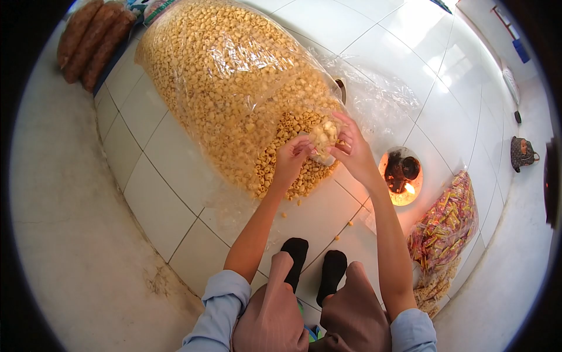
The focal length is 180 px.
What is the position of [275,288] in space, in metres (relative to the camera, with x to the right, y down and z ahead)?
(-0.013, 0.168, 0.250)

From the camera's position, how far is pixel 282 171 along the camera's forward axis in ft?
1.142

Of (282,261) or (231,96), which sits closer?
(282,261)

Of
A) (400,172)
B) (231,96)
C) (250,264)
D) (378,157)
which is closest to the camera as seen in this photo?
(250,264)

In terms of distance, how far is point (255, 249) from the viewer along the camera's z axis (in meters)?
0.319

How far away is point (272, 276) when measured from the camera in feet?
0.904

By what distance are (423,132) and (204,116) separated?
0.766m

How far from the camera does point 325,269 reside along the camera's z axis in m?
0.535

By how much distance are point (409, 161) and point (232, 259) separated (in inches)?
21.95

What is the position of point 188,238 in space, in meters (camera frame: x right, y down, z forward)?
(-0.353, 0.207, 0.577)

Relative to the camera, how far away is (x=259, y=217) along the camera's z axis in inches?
12.93

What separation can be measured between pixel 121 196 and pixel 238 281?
2.509ft

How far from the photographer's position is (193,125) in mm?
428

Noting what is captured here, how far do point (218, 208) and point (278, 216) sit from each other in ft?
0.601

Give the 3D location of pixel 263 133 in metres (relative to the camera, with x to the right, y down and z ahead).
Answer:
(-0.055, -0.135, 0.479)

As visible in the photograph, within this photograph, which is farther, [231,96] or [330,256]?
[330,256]

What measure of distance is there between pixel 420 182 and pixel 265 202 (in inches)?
21.57

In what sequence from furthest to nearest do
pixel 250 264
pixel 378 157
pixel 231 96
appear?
pixel 378 157, pixel 231 96, pixel 250 264

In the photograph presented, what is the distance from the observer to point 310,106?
0.472 meters

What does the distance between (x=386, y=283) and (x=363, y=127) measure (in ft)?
1.356

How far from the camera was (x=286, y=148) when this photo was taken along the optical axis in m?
0.348

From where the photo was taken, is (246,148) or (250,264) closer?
(250,264)

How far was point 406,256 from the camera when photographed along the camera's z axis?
0.776 feet
